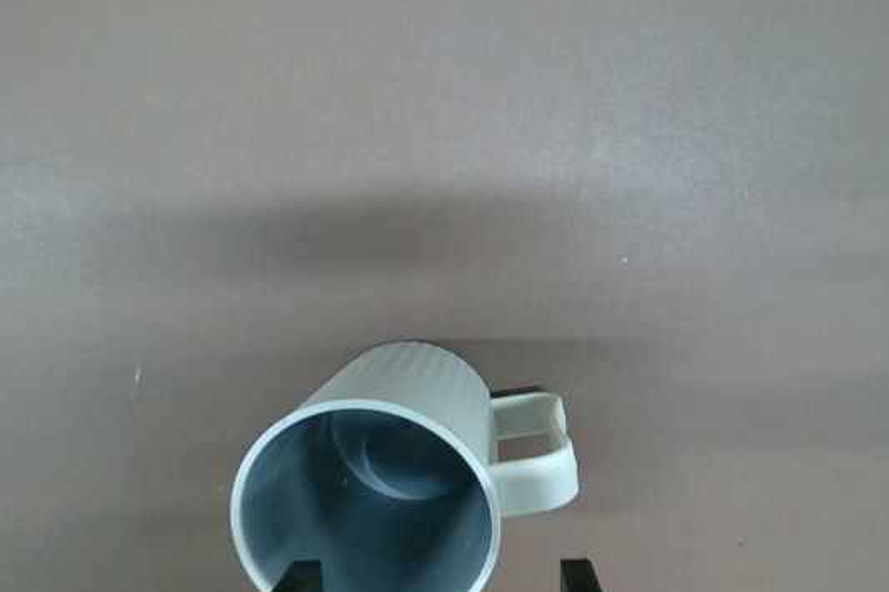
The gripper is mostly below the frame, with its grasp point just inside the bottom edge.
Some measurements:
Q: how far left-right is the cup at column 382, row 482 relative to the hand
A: 3.4 centimetres left
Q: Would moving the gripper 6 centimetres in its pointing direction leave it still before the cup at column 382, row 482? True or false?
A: true
